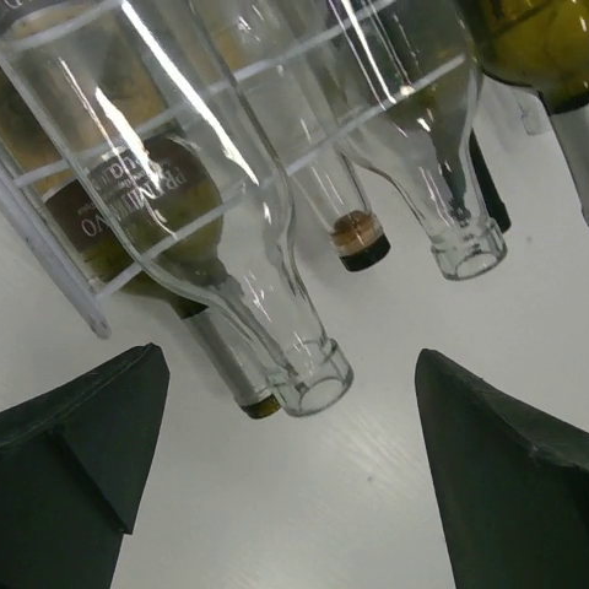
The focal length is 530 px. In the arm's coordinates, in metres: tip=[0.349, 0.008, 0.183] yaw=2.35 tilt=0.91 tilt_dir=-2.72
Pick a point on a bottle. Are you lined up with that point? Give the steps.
Bottle: pixel (545, 39)
Going straight down, the gripper lands at: (197, 321)
Offset right in the picture ~ 0.126 m
Offset up in the picture ~ 0.120 m
Picture right, in the arm's axes = (cos(yaw), sin(yaw)) = (cos(2.35), sin(2.35)) = (-0.703, 0.711)
Picture up, in the arm's axes = (-sin(yaw), cos(yaw)) = (-0.711, -0.703)
Move = offset right * picture right + offset up * picture up = 0.126 * (-0.703, 0.711) + 0.120 * (-0.711, -0.703) = (-0.174, 0.005) m
Goal = tip + move = (0.349, 0.008) + (-0.174, 0.005) = (0.175, 0.013) m
Distance to move = sqrt((-0.174)**2 + 0.005**2) = 0.174 m
Lined up (within 0.02 m)? 0.174 >= 0.02, so no
